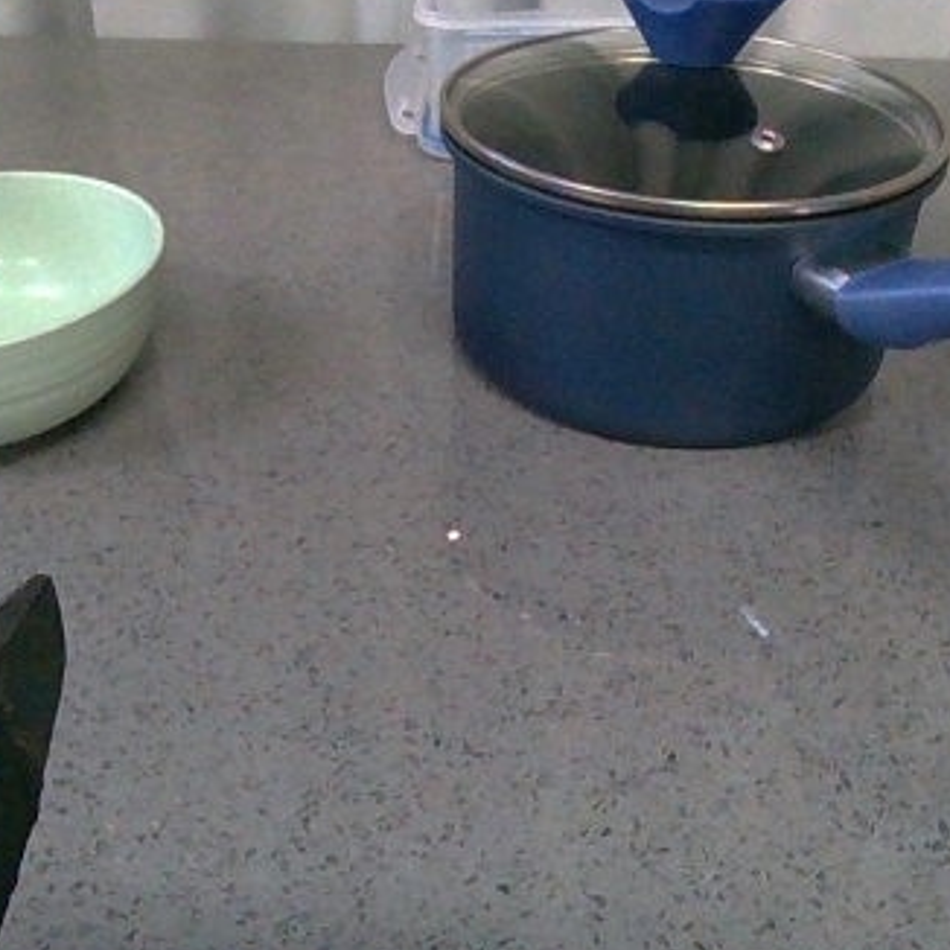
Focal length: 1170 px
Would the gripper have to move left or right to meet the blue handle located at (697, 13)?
right
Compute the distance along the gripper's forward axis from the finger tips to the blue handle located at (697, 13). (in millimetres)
295
